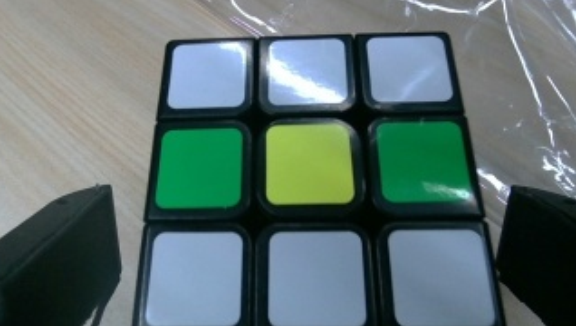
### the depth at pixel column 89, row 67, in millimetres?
146

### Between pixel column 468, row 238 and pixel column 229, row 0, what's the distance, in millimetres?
130

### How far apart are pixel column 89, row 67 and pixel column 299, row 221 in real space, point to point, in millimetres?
120

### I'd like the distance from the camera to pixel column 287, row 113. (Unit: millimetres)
65

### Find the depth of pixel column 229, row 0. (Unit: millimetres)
155

